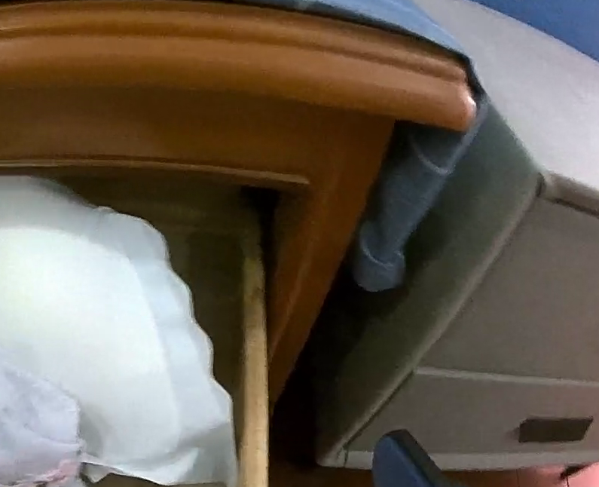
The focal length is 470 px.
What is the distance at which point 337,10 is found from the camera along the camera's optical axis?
0.164 metres

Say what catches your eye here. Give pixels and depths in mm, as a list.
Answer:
- grey cabinet (566, 315): 322 mm
- nightstand (53, 74): 148 mm
- wooden drawer (252, 375): 251 mm
- large white garment (53, 301): 191 mm

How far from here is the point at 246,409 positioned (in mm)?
237

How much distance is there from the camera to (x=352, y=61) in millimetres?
174

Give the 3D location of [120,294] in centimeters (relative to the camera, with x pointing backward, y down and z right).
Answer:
(-20.9, 2.4, -8.4)

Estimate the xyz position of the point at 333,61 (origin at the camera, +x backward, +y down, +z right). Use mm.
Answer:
(-172, -70, 16)

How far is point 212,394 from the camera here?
22.6cm

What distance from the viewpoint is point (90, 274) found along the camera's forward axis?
20.2cm

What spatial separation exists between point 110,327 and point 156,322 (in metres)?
0.023

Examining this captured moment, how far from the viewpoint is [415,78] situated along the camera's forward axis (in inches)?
7.17

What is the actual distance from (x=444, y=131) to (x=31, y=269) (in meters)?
0.210

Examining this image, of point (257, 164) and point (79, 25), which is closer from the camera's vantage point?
point (79, 25)

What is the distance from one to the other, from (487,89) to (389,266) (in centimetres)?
13.5

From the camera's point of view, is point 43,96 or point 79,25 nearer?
point 79,25

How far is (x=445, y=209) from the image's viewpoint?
0.302 meters

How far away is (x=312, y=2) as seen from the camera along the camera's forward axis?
0.525 feet

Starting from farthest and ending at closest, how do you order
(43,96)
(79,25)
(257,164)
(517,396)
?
(517,396)
(257,164)
(43,96)
(79,25)

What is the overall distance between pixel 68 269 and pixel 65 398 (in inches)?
2.38
